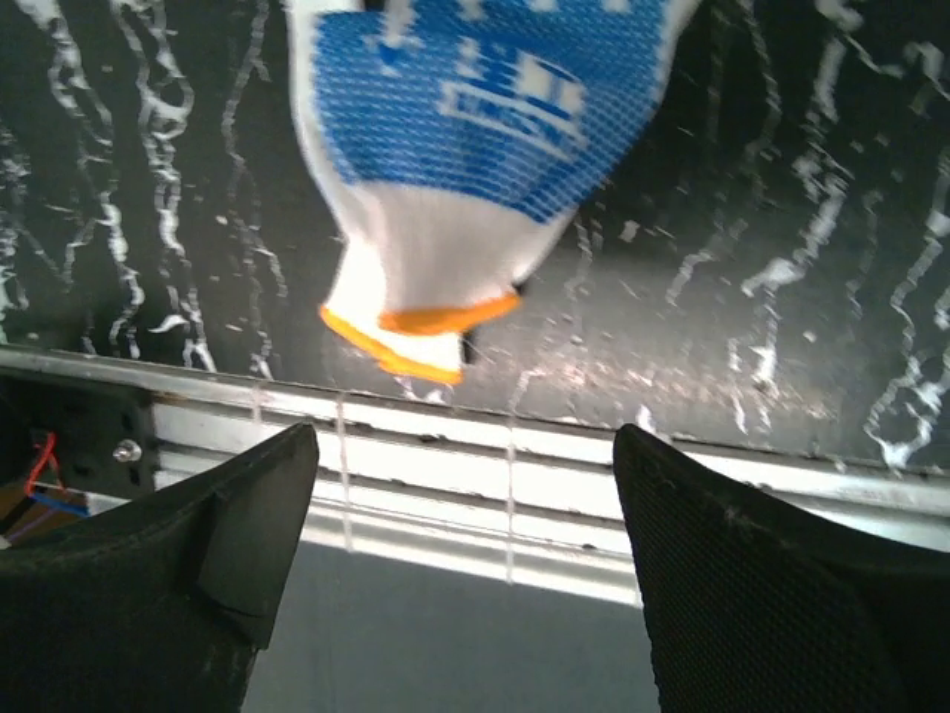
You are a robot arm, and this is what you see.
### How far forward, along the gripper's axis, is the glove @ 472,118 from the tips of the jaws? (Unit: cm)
11.1

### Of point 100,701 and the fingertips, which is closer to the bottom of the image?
point 100,701

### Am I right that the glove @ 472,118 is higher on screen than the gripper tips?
yes

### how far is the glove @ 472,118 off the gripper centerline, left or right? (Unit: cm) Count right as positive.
+0.1

